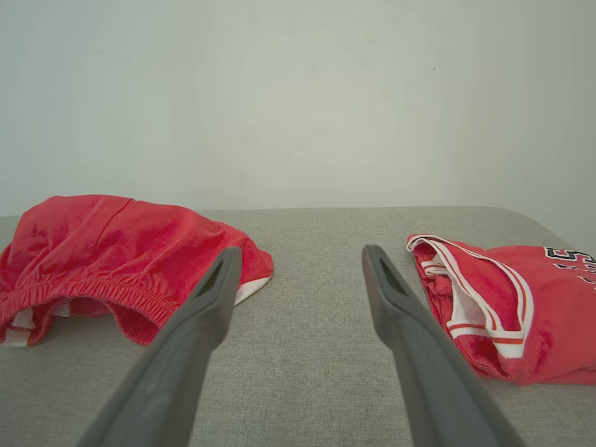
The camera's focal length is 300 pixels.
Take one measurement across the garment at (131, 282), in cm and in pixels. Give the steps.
Real size ≈ 12.5 cm
Endpoints: (131, 199), (132, 340)
Size in pixels = √((132 - 131)² + (340 - 199)²) = 141 px
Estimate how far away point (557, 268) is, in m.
0.280
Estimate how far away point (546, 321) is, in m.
0.222
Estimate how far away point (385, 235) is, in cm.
38.9
